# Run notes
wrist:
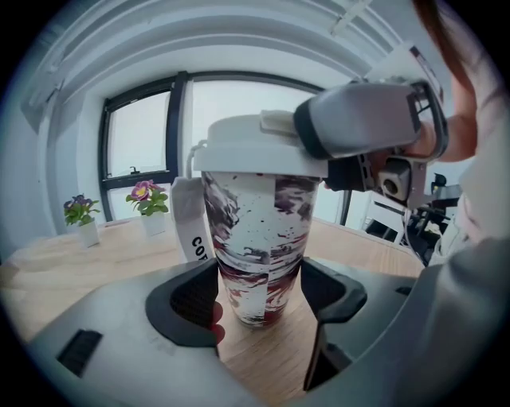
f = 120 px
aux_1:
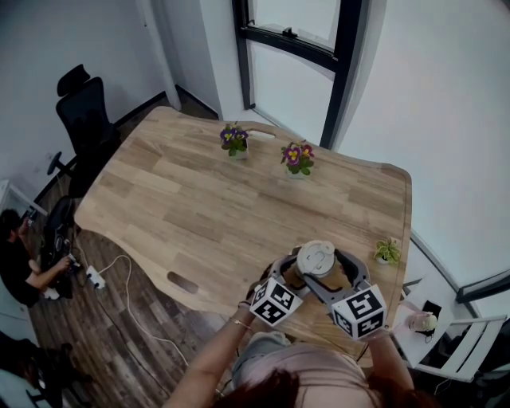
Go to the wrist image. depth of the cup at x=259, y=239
The depth is 2.7 in.
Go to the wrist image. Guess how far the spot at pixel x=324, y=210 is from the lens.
Close to 49.4 in.
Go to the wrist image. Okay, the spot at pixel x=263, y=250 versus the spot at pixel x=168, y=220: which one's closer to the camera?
The spot at pixel x=263, y=250, I think.
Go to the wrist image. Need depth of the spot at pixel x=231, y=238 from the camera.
That's 2.9 in.
